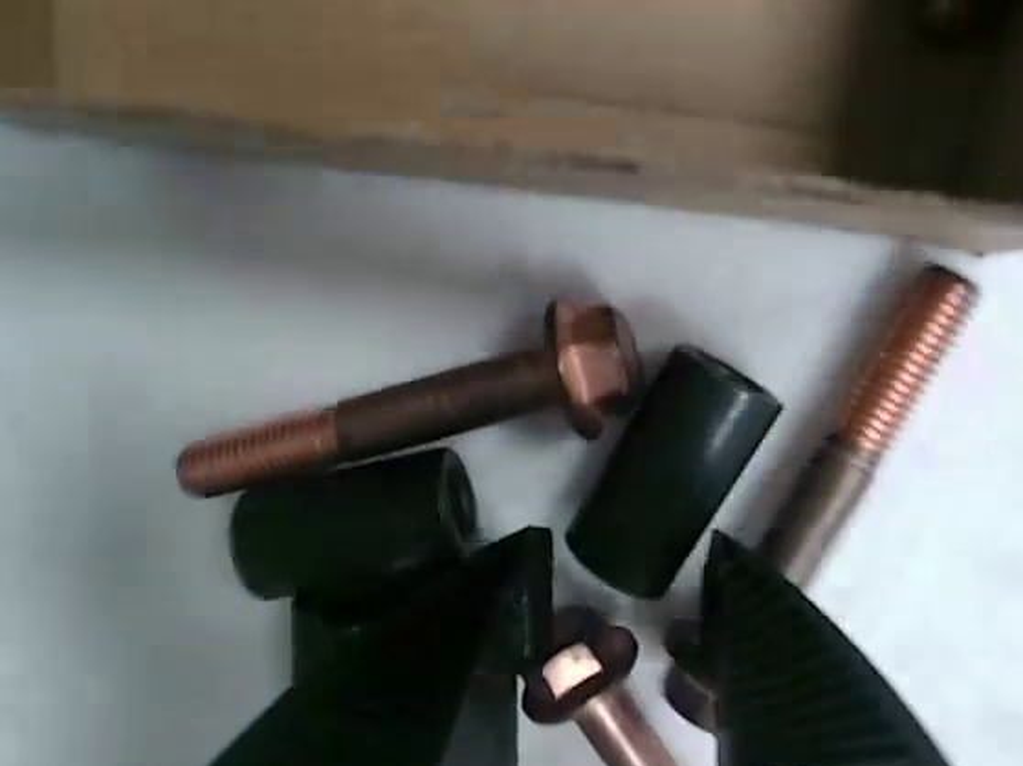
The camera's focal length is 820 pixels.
Hauling the threaded copper bolt near [583, 673] over to the copper bolts near [395, 413], which side of the threaded copper bolt near [583, 673] is the leading side, left or right?
Answer: left
Would pushing the copper bolts near [395, 413] away from the threaded copper bolt near [583, 673] send it rightward in this image?
Answer: no
